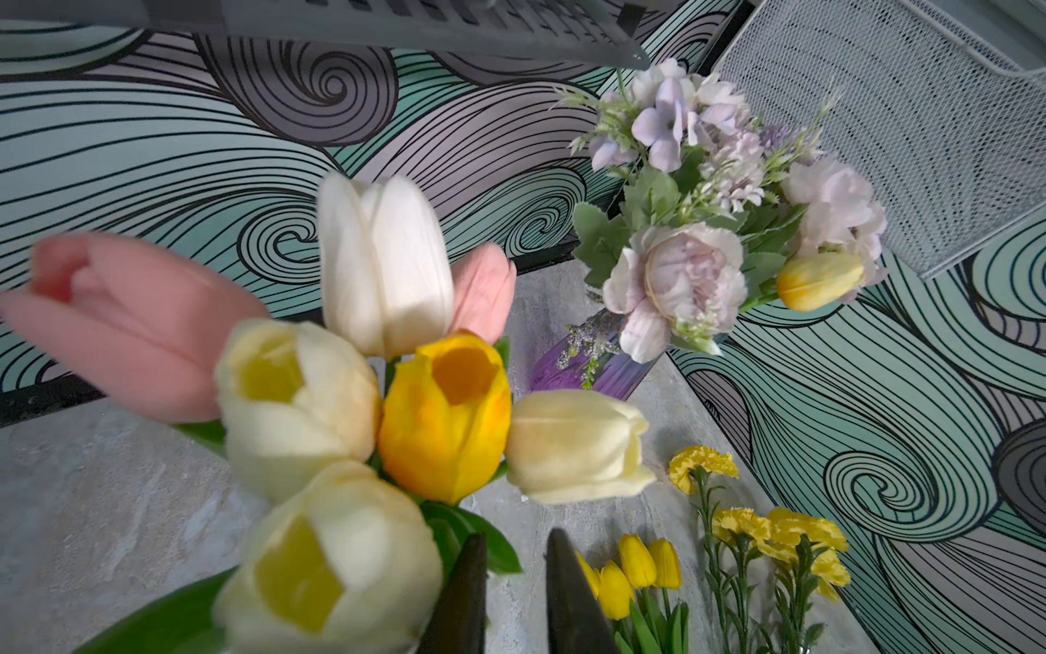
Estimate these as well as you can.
Now determine: the yellow tulip bud or the lilac bouquet, which is farther from the camera?
(A) the lilac bouquet
(B) the yellow tulip bud

(B)

Does the width of the yellow tulip bud exceed 13 millimeters?
(A) Yes
(B) No

(A)

Find the distance between the yellow tulip bud at (820,279) and the lilac bouquet at (688,277).
(A) 1272 millimeters
(B) 598 millimeters
(C) 132 millimeters
(D) 282 millimeters

(C)

